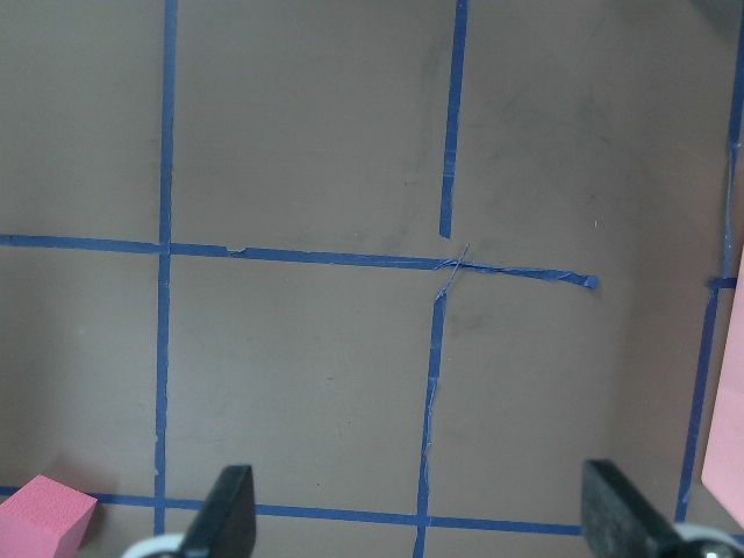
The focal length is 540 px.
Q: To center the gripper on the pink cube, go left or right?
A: left
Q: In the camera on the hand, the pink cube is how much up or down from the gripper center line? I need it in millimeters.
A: down 169
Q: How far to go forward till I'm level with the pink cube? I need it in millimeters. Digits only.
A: 267
